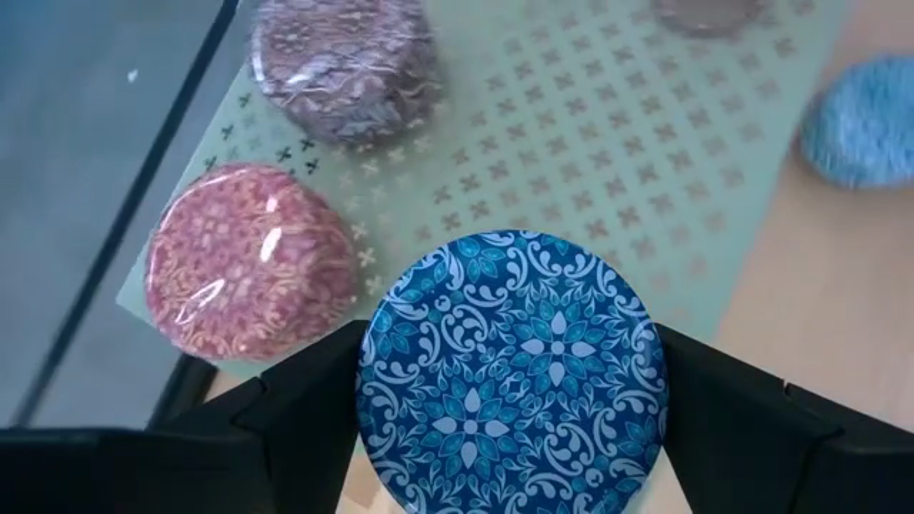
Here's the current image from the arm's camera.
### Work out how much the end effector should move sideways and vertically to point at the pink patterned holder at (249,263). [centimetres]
Left: 7.2 centimetres, then up: 0.9 centimetres

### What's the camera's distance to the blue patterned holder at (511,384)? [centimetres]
8.8 centimetres

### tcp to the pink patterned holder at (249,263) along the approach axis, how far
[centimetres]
3.0 centimetres

